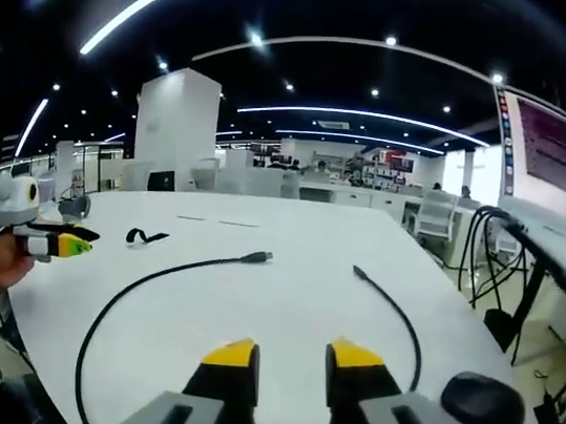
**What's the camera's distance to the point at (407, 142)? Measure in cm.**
Approx. 524.7 cm.

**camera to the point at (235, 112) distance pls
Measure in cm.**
Approx. 557.5 cm.

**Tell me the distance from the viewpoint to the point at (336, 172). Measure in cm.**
Approx. 567.5 cm.

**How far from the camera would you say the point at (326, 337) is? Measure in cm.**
Approx. 19.3 cm.

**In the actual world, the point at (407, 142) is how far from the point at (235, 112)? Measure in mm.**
Approx. 4775 mm.

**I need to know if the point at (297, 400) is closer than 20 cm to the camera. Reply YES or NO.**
YES.

